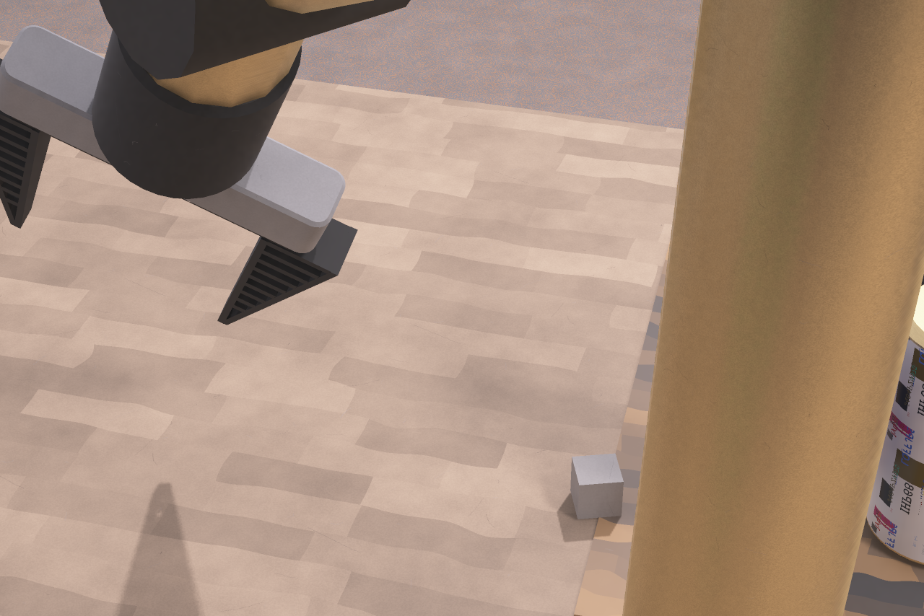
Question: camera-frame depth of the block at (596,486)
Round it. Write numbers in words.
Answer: Thirty-three inches.

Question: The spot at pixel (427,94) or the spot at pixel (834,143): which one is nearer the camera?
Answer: The spot at pixel (834,143).

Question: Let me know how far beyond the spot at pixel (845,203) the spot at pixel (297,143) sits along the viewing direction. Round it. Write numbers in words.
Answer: Twenty-nine inches.

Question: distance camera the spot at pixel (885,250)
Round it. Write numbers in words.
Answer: Seventeen inches.

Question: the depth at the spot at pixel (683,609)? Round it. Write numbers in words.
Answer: Twenty inches.

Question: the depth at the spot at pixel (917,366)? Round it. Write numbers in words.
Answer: Thirty inches.

